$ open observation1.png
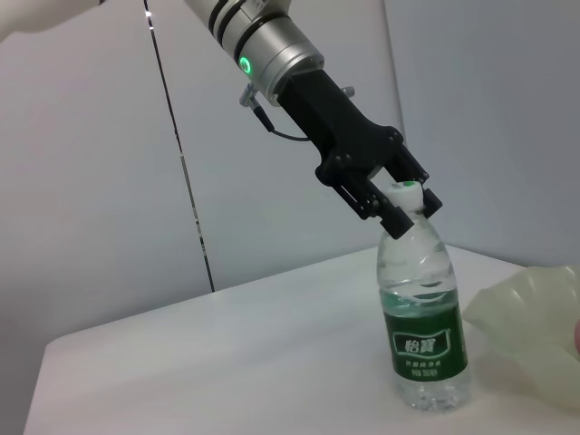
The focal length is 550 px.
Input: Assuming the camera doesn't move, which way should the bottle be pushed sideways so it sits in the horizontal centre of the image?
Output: Left
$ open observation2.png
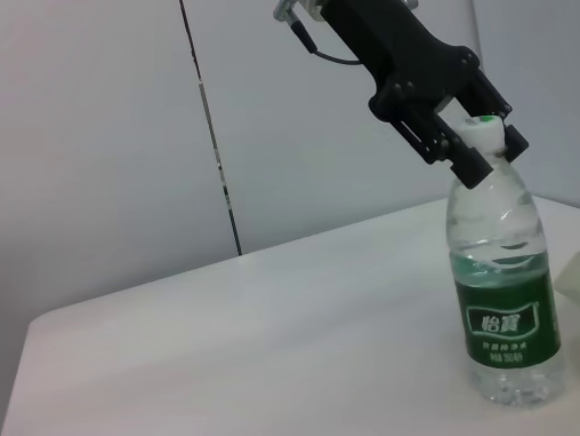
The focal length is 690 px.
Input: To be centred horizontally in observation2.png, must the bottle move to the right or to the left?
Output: Left
